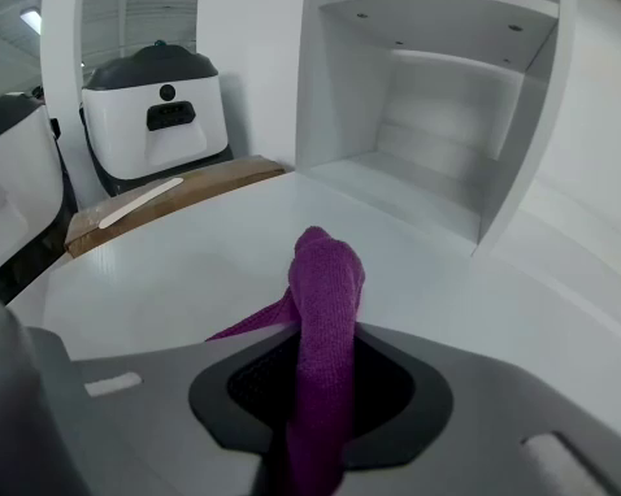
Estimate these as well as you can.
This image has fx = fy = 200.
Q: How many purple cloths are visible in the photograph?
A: There is one purple cloth visible.
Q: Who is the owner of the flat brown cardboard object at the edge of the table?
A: The owner of the cardboard object cannot be determined from the photograph.
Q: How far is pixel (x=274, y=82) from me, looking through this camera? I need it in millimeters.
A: 539 millimetres
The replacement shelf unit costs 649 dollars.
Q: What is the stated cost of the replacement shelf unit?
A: 649 dollars.
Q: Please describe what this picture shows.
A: The picture shows a purple cloth at a dark gripper above a white surface, with an open white shelf unit, a flat piece of brown cardboard and white machines with dark tops in the background.
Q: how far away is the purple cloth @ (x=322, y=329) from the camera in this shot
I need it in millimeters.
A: 86 millimetres
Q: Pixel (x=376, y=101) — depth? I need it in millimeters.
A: 316 millimetres
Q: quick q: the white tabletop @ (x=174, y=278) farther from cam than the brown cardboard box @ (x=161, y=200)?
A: Nope
